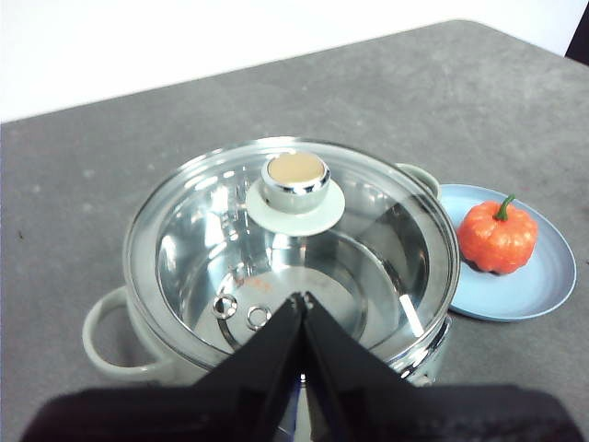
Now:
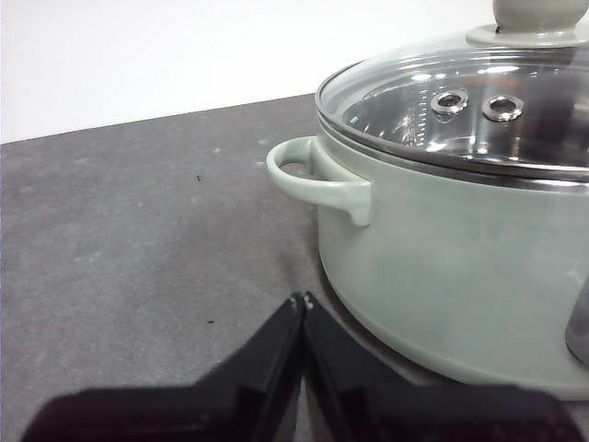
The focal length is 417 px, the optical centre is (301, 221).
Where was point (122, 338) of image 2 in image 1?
out of view
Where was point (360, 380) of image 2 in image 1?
on the gripper
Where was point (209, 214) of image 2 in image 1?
[39, 287]
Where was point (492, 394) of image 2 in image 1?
on the gripper
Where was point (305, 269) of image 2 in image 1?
[142, 348]
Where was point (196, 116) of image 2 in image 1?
[5, 131]
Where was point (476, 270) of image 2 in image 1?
hidden
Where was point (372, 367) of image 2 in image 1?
on the gripper
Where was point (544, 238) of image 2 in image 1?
hidden
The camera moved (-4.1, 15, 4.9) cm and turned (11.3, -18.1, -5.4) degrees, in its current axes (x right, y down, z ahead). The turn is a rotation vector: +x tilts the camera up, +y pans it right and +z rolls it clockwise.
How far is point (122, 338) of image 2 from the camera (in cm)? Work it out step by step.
In image 1: out of view, so can't triangulate
Estimated depth ≈ 30.0 cm
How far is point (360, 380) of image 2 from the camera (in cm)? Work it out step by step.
In image 1: it moves with the camera, so can't triangulate
Estimated depth ≈ 8.0 cm
